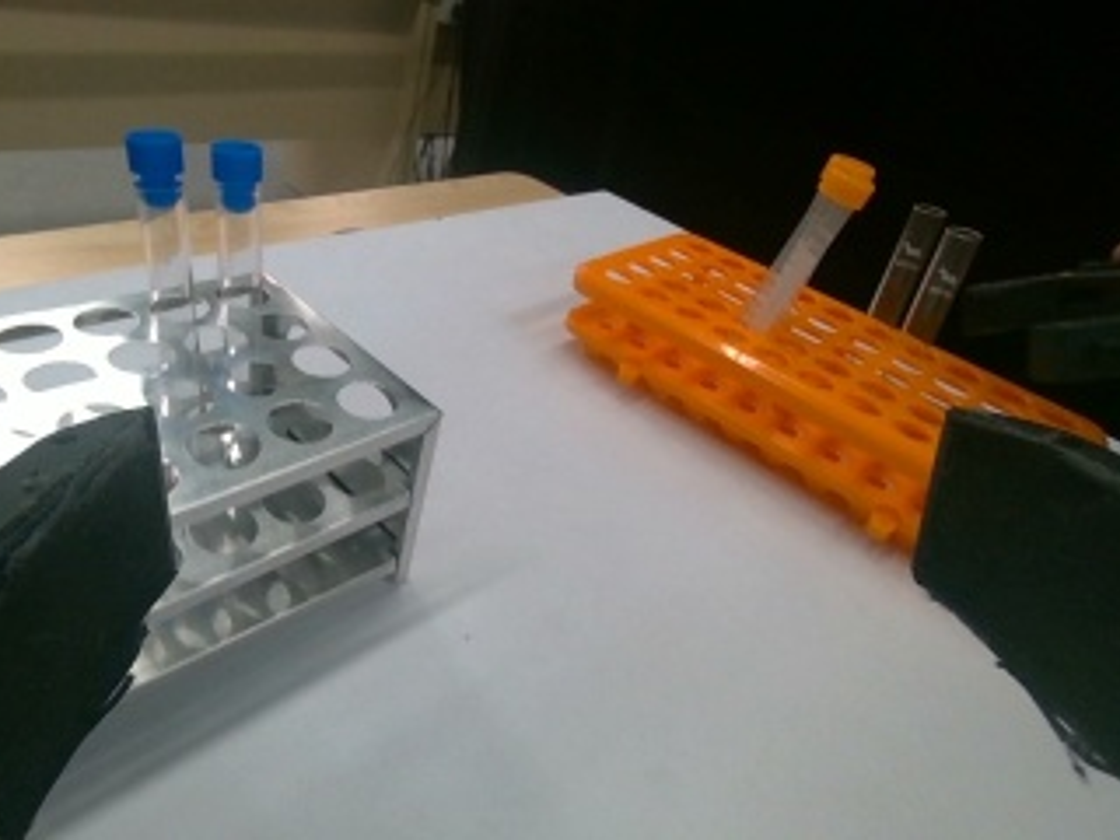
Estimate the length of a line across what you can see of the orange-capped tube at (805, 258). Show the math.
Real size ≈ 8.3 cm
Endpoints: (768, 327), (858, 161)
Size in pixels = sqrt((858 - 768)^2 + (327 - 161)^2) = 189 px
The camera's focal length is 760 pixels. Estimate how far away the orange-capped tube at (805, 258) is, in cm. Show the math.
Depth = focal length * real size / size in pixels = 760 * 8.3 / 189 = 33.4 cm
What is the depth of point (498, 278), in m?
0.488
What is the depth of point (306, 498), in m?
0.229
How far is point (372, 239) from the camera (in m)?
0.499
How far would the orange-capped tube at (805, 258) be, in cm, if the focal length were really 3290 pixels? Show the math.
Depth = focal length * real size / size in pixels = 3290 * 8.3 / 189 = 144.5 cm
